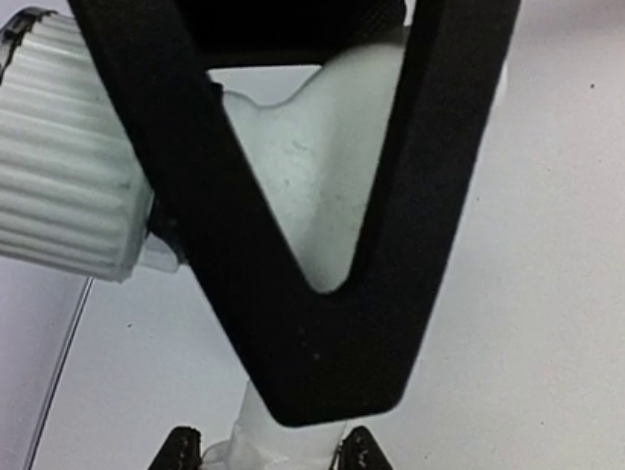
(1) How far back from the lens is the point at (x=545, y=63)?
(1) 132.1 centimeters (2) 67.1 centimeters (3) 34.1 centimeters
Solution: (3)
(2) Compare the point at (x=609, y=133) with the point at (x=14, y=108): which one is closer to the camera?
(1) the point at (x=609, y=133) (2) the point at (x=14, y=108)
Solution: (2)
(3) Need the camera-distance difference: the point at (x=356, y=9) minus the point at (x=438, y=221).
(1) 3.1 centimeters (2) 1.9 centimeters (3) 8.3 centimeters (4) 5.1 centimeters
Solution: (4)
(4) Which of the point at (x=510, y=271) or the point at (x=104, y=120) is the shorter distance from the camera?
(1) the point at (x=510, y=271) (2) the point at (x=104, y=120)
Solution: (2)
